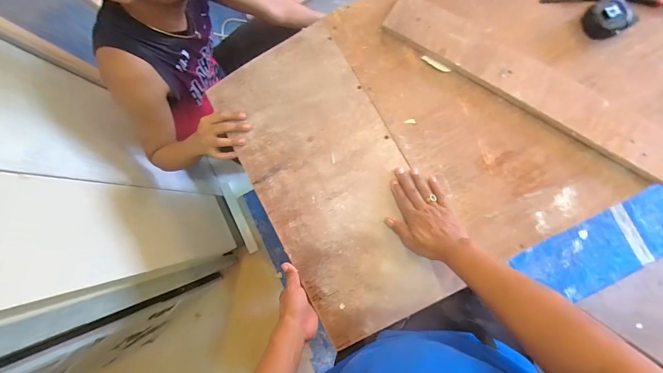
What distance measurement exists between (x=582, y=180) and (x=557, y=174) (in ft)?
0.137

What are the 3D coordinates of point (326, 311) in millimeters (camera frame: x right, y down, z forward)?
(-11, 246, 593)

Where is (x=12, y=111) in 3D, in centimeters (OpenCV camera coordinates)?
(-66.7, -15.6, 63.2)

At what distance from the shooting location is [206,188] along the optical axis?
1337 mm

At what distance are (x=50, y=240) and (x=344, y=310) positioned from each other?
2.529ft

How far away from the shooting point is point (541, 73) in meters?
0.563

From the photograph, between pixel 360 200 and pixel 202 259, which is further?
pixel 202 259

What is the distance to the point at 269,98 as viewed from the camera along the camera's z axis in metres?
0.632

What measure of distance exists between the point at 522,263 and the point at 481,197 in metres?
0.916

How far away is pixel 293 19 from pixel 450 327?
1006 millimetres

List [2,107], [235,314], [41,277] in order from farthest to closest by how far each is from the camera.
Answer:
[235,314], [41,277], [2,107]

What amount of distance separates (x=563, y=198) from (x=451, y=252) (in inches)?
10.69

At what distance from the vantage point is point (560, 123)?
0.553 meters

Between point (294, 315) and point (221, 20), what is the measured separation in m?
1.450

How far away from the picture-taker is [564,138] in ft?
1.833

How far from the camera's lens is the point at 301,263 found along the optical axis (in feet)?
1.989

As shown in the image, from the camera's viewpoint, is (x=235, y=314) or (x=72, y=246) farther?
(x=235, y=314)

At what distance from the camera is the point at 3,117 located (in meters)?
0.609

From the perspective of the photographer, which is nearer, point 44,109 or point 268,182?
point 268,182

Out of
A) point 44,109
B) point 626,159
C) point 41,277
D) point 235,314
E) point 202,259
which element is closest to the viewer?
point 626,159

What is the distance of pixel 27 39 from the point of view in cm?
73.2

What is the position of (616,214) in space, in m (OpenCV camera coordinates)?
(1.163, 0.114, 1.232)

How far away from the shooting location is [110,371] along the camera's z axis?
4.225ft
